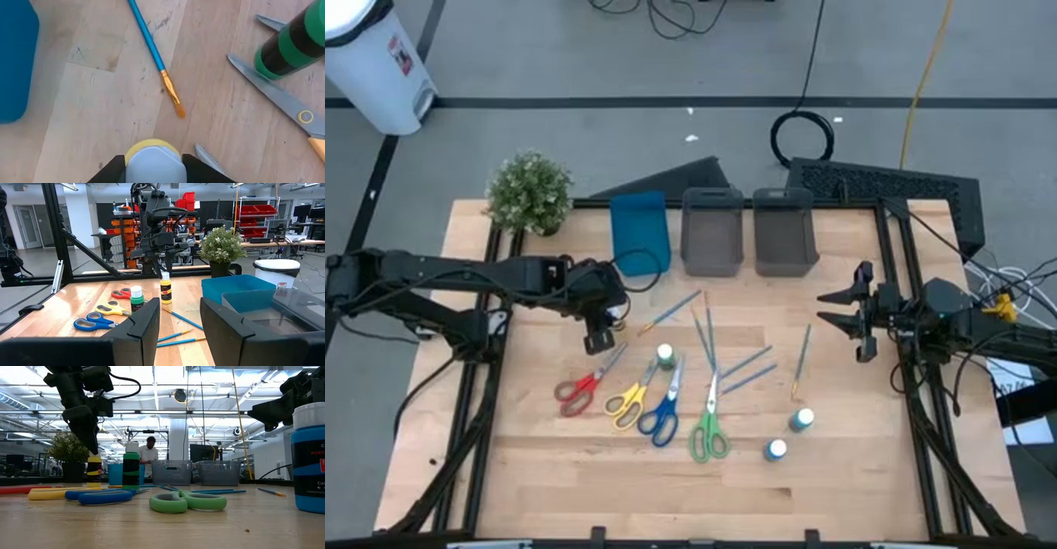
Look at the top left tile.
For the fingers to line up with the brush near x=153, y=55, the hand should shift 0.009 meters to the right.
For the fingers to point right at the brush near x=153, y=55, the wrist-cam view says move up.
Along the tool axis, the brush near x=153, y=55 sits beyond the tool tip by 0.105 meters.
